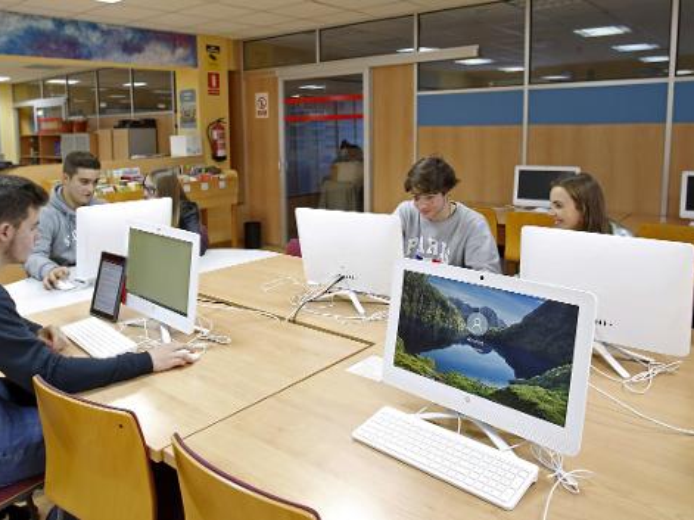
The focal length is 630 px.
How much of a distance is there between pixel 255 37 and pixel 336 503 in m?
6.73

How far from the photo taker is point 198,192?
6660 millimetres

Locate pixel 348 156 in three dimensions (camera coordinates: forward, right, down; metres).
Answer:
(6.90, 0.01, -1.12)

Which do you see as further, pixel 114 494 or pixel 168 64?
pixel 168 64

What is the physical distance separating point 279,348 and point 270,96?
18.5 ft

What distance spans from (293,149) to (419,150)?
1819 mm

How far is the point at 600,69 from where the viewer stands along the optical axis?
16.6 feet

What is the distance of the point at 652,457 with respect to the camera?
4.70 feet

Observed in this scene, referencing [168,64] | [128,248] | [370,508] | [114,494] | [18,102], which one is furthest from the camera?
[18,102]

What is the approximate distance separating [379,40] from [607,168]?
256cm

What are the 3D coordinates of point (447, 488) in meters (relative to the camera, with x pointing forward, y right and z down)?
(1.32, 0.21, 0.47)

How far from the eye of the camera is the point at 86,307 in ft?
8.62

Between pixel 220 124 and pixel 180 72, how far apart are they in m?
0.73

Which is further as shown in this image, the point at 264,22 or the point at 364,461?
the point at 264,22

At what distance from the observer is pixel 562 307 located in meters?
1.33

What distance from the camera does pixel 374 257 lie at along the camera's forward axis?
7.96 feet

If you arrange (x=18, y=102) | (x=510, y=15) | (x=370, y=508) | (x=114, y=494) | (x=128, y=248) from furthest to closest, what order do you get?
(x=18, y=102) > (x=510, y=15) > (x=128, y=248) > (x=114, y=494) > (x=370, y=508)

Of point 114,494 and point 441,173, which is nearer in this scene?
point 114,494

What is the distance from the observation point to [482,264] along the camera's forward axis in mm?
2763

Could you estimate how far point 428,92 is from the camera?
6001mm

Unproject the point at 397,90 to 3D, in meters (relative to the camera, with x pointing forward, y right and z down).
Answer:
(6.19, 0.49, -1.65)

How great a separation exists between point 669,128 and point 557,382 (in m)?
4.19

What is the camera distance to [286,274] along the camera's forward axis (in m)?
3.13
